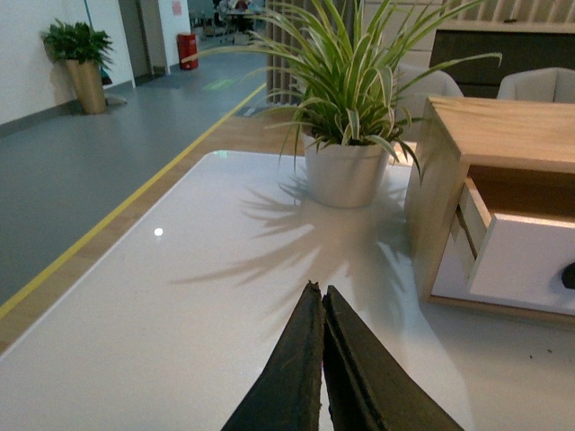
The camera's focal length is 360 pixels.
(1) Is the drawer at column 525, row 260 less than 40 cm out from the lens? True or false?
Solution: True.
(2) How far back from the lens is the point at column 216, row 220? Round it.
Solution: Roughly 65 cm.
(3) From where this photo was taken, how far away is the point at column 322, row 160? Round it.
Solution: Roughly 63 cm.
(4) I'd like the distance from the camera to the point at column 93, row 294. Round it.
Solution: Roughly 48 cm.
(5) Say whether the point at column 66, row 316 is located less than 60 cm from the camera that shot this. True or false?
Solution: True.
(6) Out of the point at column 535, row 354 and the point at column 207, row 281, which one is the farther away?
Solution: The point at column 207, row 281.
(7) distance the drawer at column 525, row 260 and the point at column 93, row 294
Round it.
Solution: Roughly 50 cm.
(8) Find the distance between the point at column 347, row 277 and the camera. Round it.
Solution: Roughly 52 cm.
